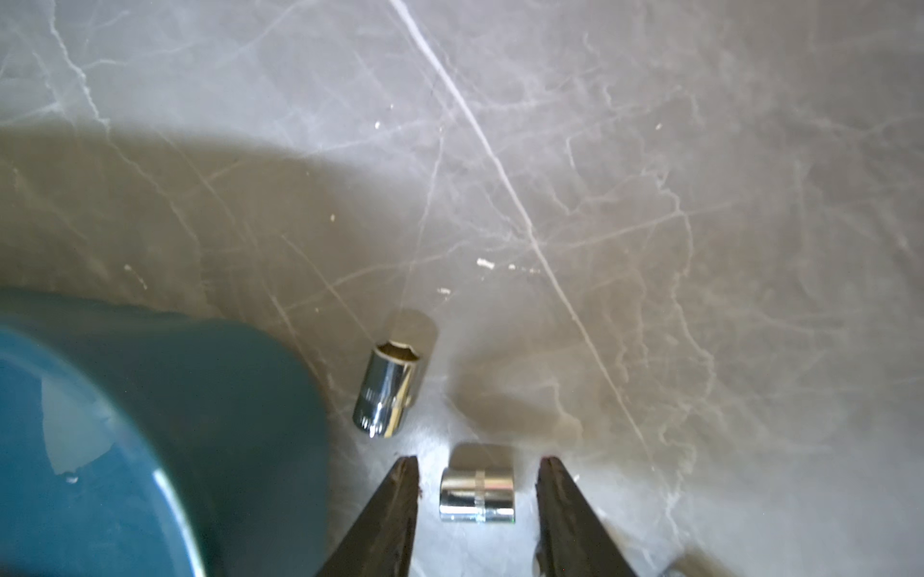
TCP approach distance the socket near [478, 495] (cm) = 1
